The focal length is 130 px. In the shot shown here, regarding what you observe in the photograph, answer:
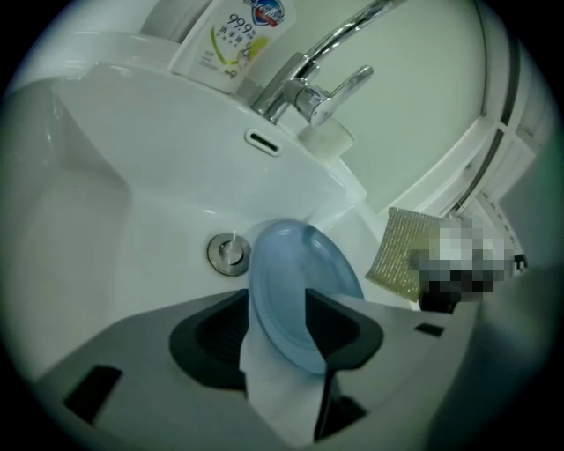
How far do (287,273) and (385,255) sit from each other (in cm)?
15.1

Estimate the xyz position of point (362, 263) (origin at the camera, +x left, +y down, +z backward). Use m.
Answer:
(-0.195, 0.090, -0.281)

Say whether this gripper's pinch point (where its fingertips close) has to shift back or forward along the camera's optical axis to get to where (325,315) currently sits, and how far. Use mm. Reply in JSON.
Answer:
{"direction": "back", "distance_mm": 41}

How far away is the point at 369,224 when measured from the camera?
0.332 metres

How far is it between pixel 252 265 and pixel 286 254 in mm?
77

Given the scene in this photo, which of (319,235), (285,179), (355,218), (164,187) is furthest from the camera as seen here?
(355,218)

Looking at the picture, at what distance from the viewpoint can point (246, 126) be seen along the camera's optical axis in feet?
0.422

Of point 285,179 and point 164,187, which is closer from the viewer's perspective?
point 164,187

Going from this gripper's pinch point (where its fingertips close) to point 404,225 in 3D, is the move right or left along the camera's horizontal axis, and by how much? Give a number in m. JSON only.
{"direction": "right", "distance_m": 0.169}

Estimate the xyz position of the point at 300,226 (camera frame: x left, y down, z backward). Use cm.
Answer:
(-3.8, 0.1, -24.9)

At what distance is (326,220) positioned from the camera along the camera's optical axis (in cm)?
33.2

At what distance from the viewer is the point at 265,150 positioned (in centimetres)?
15.8

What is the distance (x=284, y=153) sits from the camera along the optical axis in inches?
6.76

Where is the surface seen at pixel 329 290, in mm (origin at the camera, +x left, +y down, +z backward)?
(-94, 125, -235)

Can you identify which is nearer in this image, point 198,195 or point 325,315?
point 325,315

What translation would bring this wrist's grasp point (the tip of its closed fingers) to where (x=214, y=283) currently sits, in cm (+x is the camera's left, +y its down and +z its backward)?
(8.8, 1.6, -3.4)

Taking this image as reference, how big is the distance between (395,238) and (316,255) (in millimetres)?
143

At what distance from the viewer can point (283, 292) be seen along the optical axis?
179mm

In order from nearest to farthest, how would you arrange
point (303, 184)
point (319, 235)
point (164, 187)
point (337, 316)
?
point (337, 316) < point (164, 187) < point (303, 184) < point (319, 235)

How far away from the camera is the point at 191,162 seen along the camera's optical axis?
0.421 feet

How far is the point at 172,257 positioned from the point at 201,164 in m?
0.113

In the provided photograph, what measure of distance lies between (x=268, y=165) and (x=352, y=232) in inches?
10.50

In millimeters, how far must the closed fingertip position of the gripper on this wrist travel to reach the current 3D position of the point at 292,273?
99

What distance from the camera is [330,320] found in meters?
0.062

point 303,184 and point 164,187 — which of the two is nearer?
point 164,187

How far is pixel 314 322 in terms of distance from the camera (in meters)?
0.081

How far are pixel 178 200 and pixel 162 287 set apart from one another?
0.108 m
